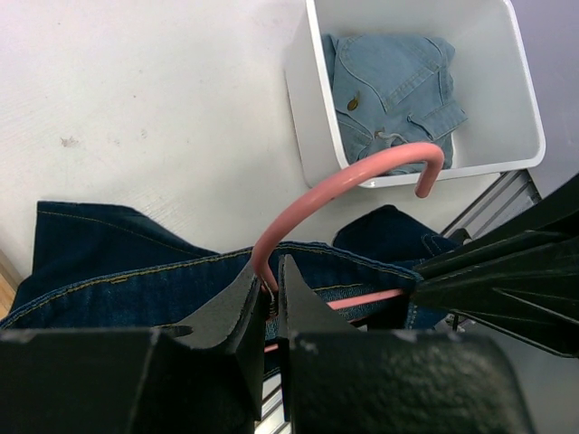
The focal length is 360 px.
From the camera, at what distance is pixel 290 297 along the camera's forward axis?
0.095 meters

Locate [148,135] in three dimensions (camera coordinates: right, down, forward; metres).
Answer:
(-0.196, -0.121, 0.500)

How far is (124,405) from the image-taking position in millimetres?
30

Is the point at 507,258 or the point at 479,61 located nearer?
the point at 507,258

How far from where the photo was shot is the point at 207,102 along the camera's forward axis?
1.750ft

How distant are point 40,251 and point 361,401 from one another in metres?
0.504

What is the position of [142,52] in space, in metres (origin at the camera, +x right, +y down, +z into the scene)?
(-0.211, -0.244, 0.511)

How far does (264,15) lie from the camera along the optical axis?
585mm

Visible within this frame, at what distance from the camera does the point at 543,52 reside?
1.902 feet

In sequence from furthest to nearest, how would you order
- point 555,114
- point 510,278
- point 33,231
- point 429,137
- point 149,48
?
point 555,114 → point 429,137 → point 149,48 → point 33,231 → point 510,278

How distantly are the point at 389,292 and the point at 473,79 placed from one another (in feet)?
1.825

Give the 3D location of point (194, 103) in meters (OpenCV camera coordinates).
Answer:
(-0.138, -0.175, 0.527)

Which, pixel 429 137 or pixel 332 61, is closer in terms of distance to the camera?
pixel 332 61

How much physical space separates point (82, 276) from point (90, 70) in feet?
0.924

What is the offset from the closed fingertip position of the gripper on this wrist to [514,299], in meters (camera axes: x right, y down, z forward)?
(0.115, 0.021, 0.021)

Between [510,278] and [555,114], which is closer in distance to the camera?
[510,278]

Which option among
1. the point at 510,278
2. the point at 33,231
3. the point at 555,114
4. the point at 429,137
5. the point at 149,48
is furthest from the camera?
the point at 555,114

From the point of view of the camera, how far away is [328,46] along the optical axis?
52.0 centimetres

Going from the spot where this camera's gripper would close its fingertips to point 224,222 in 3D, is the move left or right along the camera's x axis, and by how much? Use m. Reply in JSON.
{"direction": "left", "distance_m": 0.087}

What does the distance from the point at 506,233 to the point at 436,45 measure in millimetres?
498

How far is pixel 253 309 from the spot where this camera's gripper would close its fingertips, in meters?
0.059

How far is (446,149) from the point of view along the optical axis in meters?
0.624

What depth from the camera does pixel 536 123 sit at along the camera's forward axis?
517 millimetres

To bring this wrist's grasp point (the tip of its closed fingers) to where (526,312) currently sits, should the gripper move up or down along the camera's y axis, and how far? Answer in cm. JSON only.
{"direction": "down", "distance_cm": 2.8}

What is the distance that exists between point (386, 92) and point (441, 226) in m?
0.277

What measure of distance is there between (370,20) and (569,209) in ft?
1.557

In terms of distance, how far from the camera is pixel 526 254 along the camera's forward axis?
161 millimetres
